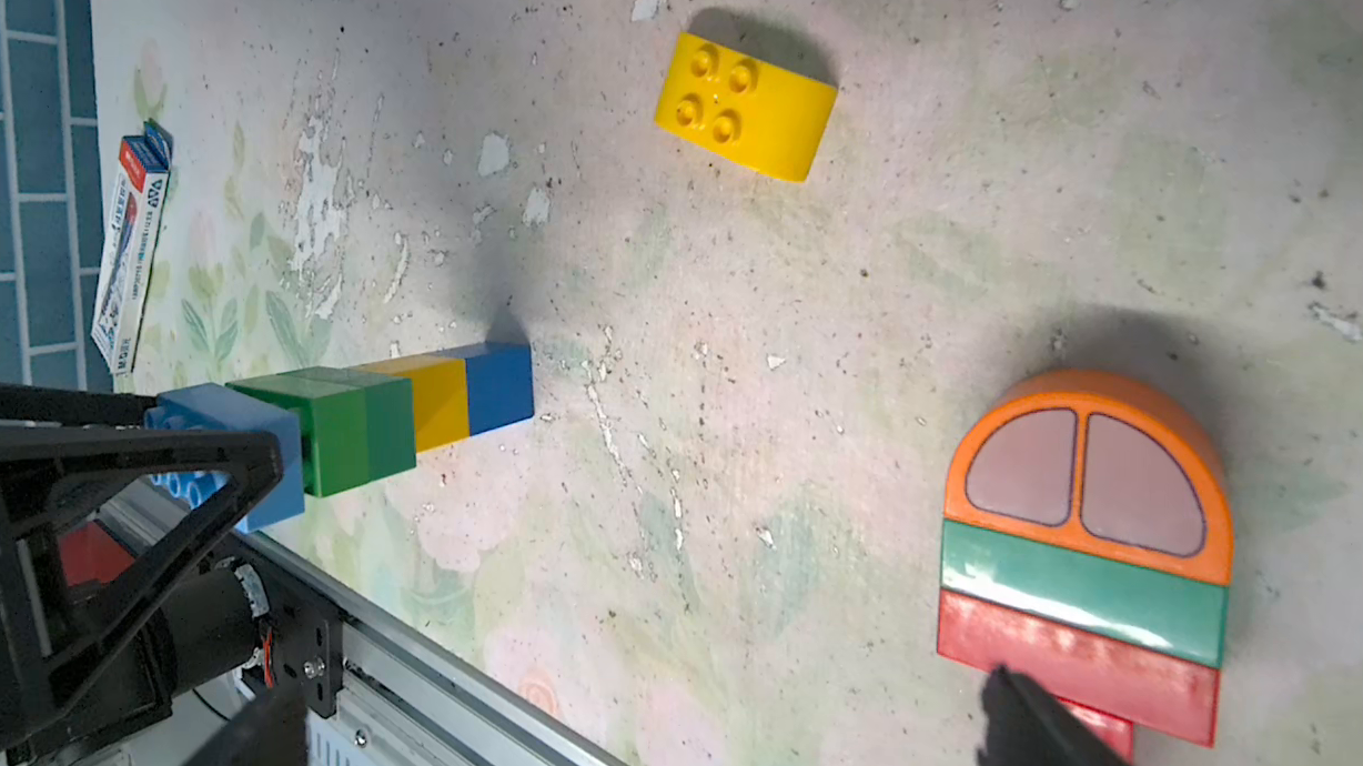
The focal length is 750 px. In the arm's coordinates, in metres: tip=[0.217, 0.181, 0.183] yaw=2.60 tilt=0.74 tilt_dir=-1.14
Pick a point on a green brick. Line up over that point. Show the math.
Green brick: at (1138, 605)
Where the gripper would land: (969, 426)
Offset right in the picture ≈ 0.046 m
Offset up in the picture ≈ -0.027 m
Picture right, in the arm's axes = (cos(yaw), sin(yaw)) = (cos(2.60), sin(2.60)) = (-0.857, 0.516)
Picture up, in the arm's axes = (-sin(yaw), cos(yaw)) = (-0.516, -0.857)
Move = offset right * picture right + offset up * picture up = 0.046 * (-0.857, 0.516) + (-0.027) * (-0.516, -0.857) = (-0.025, 0.047) m
New position = tip + move = (0.217, 0.181) + (-0.025, 0.047) = (0.192, 0.228) m
Distance to move = sqrt((-0.025)^2 + 0.047^2) = 0.053 m
Lined up before the move (within 0.02 m)? 0.053 >= 0.02, so no
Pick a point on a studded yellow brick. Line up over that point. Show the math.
Studded yellow brick: at (738, 106)
Where the gripper would land: (969, 426)
Offset right in the picture ≈ -0.069 m
Offset up in the picture ≈ 0.094 m
Picture right, in the arm's axes = (cos(yaw), sin(yaw)) = (cos(2.60), sin(2.60)) = (-0.857, 0.516)
Picture up, in the arm's axes = (-sin(yaw), cos(yaw)) = (-0.516, -0.857)
Move = offset right * picture right + offset up * picture up = -0.069 * (-0.857, 0.516) + 0.094 * (-0.516, -0.857) = (0.011, -0.116) m
New position = tip + move = (0.217, 0.181) + (0.011, -0.116) = (0.228, 0.065) m
Distance to move = sqrt(0.011^2 + (-0.116)^2) = 0.117 m
Lined up before the move (within 0.02 m)? 0.117 >= 0.02, so no
